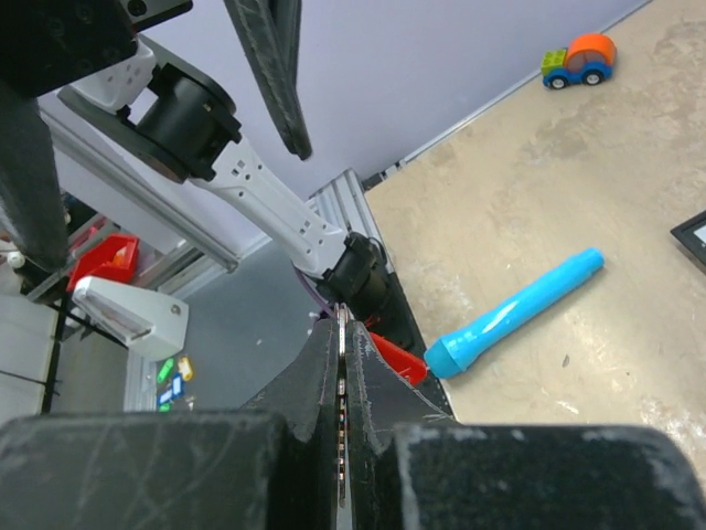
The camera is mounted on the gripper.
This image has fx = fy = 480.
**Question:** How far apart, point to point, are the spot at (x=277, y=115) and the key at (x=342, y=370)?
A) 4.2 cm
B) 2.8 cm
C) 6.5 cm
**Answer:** C

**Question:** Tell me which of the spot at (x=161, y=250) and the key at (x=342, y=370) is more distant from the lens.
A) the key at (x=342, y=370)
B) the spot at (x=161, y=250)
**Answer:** B

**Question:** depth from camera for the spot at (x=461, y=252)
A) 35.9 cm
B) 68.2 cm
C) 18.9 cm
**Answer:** B

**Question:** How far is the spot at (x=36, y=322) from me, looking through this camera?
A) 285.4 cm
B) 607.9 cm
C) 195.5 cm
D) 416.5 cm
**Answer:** A

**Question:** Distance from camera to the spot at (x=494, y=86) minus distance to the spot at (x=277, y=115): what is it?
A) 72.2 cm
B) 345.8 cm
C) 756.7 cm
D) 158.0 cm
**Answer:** A

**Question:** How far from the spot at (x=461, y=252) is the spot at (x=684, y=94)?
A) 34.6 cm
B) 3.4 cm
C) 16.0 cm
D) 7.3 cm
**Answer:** A

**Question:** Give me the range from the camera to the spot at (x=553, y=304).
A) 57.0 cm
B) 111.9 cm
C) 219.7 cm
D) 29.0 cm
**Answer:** A

